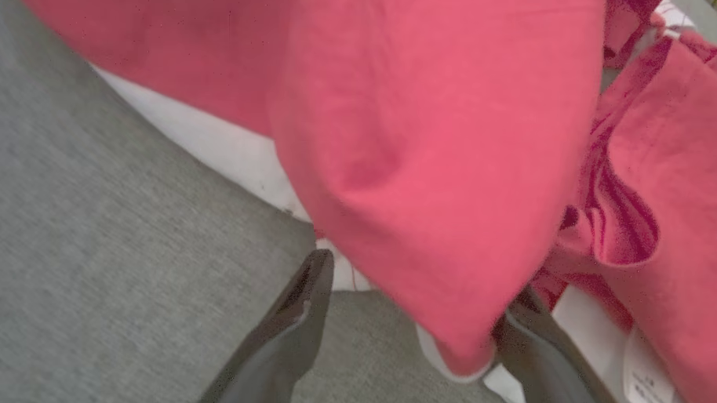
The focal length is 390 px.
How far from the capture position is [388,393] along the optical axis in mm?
117

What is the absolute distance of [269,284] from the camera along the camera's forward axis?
0.386ft

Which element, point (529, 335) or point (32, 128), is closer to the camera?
point (529, 335)

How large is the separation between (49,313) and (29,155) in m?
0.044

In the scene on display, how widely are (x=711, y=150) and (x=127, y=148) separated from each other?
0.199 metres

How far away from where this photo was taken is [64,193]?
114 millimetres

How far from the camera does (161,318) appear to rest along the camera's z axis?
0.111 meters

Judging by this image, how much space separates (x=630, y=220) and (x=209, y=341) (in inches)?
5.11

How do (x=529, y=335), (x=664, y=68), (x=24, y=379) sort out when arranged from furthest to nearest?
(x=664, y=68), (x=24, y=379), (x=529, y=335)

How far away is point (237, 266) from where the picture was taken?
11.7cm

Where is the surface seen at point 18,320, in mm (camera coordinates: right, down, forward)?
(-89, 31, 106)

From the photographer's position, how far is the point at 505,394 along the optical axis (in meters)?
0.118

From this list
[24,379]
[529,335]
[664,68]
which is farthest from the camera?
[664,68]

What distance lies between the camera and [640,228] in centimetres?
10.6

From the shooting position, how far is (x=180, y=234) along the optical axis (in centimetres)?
11.7

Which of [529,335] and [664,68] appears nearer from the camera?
[529,335]

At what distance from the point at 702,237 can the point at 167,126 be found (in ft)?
0.587

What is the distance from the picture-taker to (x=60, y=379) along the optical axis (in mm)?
105

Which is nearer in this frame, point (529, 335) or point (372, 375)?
point (529, 335)

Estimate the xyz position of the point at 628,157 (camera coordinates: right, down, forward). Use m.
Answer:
(0.094, -0.016, 0.126)

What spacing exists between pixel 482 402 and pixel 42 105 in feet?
0.526

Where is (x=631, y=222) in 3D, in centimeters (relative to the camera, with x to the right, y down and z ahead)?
(8.3, 0.6, 10.9)

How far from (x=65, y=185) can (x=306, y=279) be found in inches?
2.91
